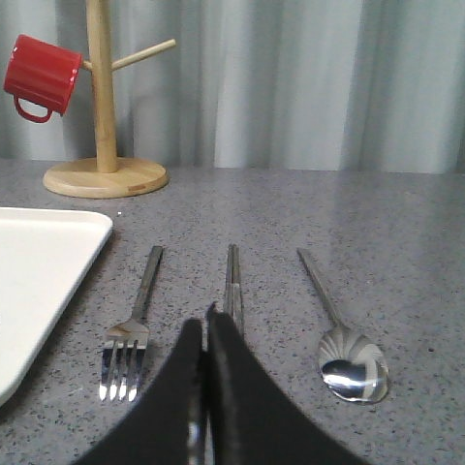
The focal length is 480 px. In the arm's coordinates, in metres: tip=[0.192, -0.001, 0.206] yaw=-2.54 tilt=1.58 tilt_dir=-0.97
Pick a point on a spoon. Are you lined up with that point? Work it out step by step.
Spoon: pixel (346, 339)
Spot straight below the gripper: below the picture
Error right in the picture: about 0.085 m
Error up in the picture: about 0.153 m
Picture right, in the arm's axes = (cos(yaw), sin(yaw)) = (cos(-2.54), sin(-2.54)) = (-0.824, -0.566)
Picture up, in the arm's axes = (-sin(yaw), cos(yaw)) = (0.566, -0.824)
Move = error right * picture right + error up * picture up = 0.085 * (-0.824, -0.566) + 0.153 * (0.566, -0.824) = (0.017, -0.174) m
Goal = tip + move = (0.192, -0.001) + (0.017, -0.174) = (0.209, -0.175) m
Distance to move = sqrt(0.017^2 + (-0.174)^2) = 0.175 m
Lined up (within 0.02 m)? 0.175 >= 0.02, so no
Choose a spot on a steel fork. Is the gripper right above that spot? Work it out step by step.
Steel fork: pixel (134, 325)
Spot straight below the gripper: below the picture
Error right in the picture: about -0.042 m
Error up in the picture: about 0.140 m
Picture right, in the arm's axes = (cos(yaw), sin(yaw)) = (cos(-2.54), sin(-2.54)) = (-0.824, -0.566)
Picture up, in the arm's axes = (-sin(yaw), cos(yaw)) = (0.566, -0.824)
Move = error right * picture right + error up * picture up = -0.042 * (-0.824, -0.566) + 0.140 * (0.566, -0.824) = (0.114, -0.092) m
Goal = tip + move = (0.192, -0.001) + (0.114, -0.092) = (0.306, -0.093) m
Distance to move = sqrt(0.114^2 + (-0.092)^2) = 0.146 m
Lined up (within 0.02 m)? 0.146 >= 0.02, so no
